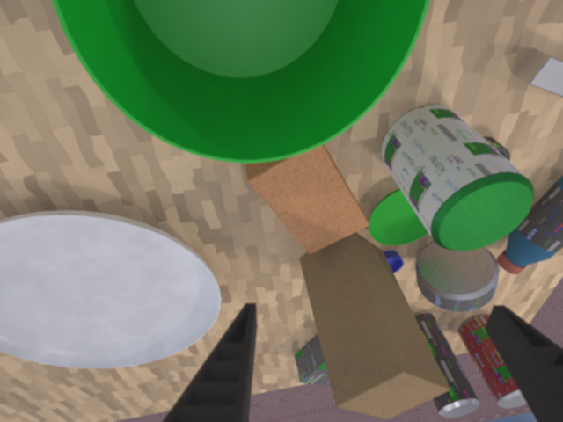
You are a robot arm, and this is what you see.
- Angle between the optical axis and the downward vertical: 42°
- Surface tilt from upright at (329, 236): 90°
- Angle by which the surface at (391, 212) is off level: 0°
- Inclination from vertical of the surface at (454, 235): 90°
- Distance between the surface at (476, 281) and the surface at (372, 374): 17.3 cm
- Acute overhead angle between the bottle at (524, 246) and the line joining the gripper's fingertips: 72°
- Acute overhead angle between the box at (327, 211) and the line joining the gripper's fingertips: 61°
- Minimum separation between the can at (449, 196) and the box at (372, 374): 7.9 cm
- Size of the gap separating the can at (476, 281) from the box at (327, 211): 9.9 cm
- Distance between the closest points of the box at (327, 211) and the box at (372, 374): 0.6 cm
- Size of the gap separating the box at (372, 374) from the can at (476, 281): 2.8 cm
